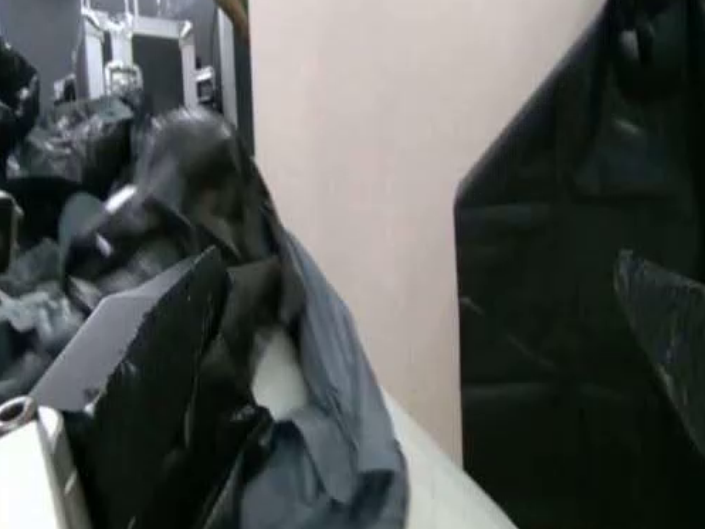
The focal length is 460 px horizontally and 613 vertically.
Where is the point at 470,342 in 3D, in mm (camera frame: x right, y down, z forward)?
(105, 52, 410)

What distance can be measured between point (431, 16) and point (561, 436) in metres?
0.34

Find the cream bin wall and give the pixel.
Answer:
(450,511)

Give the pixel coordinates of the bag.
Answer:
(309,463)

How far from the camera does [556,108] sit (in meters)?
0.36

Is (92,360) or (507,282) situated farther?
(507,282)

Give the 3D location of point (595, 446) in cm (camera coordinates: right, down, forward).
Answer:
(20.8, 11.7, 38.9)

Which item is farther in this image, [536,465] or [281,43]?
[281,43]

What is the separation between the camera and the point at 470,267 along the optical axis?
400 millimetres

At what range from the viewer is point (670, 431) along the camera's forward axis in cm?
35.3

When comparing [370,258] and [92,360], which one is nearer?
[92,360]

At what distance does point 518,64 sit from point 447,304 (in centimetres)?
20.2

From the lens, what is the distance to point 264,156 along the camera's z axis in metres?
0.77

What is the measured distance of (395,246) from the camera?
1.858 feet

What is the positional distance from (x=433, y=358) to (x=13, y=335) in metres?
0.40

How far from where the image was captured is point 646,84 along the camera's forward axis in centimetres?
33.2

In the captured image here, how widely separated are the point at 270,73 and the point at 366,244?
0.29 meters

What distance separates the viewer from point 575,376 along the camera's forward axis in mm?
390

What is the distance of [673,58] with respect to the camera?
31.4cm
